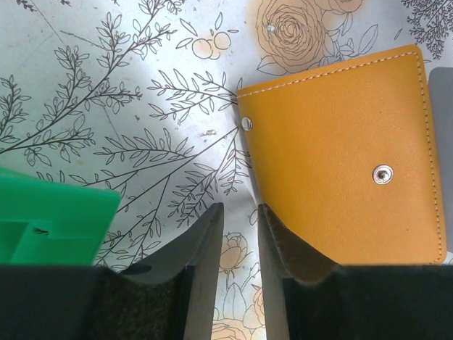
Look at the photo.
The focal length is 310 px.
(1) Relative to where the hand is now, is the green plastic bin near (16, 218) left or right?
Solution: Left
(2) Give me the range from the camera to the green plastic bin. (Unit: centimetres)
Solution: 7 centimetres
